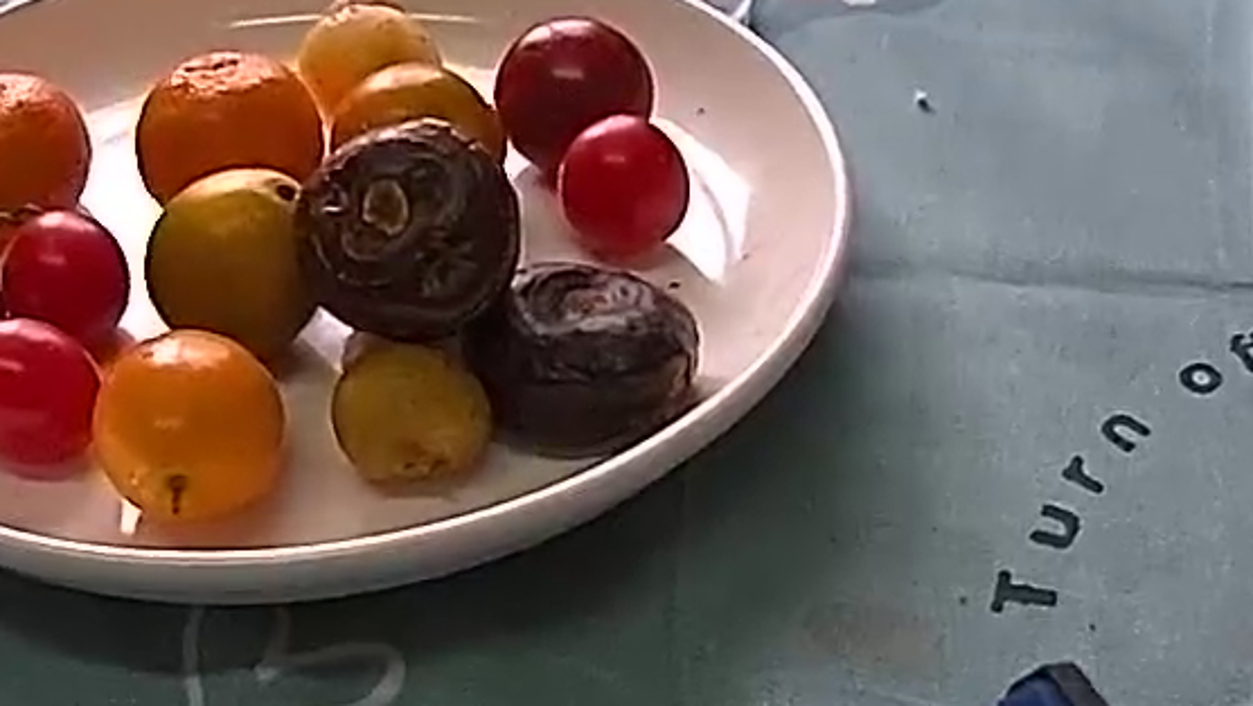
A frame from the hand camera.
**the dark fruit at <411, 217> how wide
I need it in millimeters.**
Roughly 42 mm

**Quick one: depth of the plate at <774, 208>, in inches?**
Roughly 12.3 in

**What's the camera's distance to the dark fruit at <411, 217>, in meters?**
Roughly 0.259 m

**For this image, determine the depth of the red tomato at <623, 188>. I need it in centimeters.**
Roughly 30.7 cm

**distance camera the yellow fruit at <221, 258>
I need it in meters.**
Roughly 0.277 m

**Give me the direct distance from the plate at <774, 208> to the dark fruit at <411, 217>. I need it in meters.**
Roughly 0.098 m

